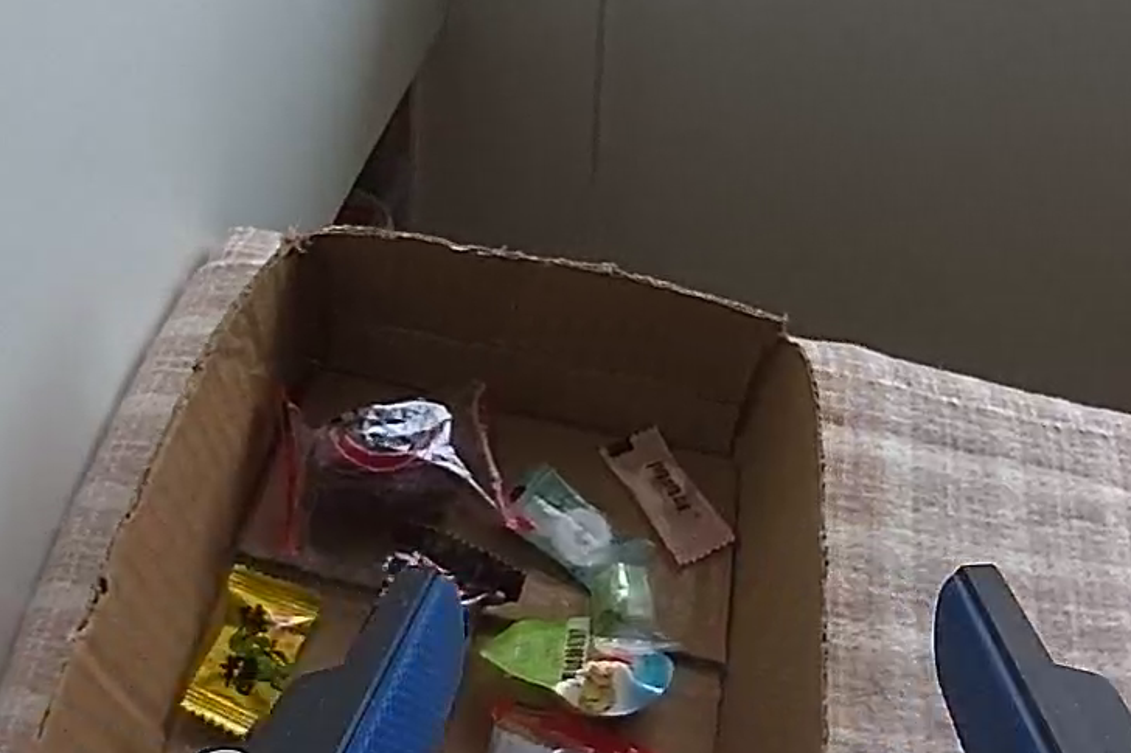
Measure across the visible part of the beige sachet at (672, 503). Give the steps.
Real size ≈ 4.8 cm
Opposite edges: (626, 442), (711, 555)
Size in the image = sqrt((711 - 626)^2 + (555 - 442)^2) = 141 px
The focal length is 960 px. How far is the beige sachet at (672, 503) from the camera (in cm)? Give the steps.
Depth = focal length * real size / size in the image = 960 * 4.8 / 141 = 32.7 cm
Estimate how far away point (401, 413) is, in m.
0.267
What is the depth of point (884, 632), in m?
0.297
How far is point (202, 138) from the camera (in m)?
0.334
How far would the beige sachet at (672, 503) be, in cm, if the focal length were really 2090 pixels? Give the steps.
Depth = focal length * real size / size in the image = 2090 * 4.8 / 141 = 71.1 cm
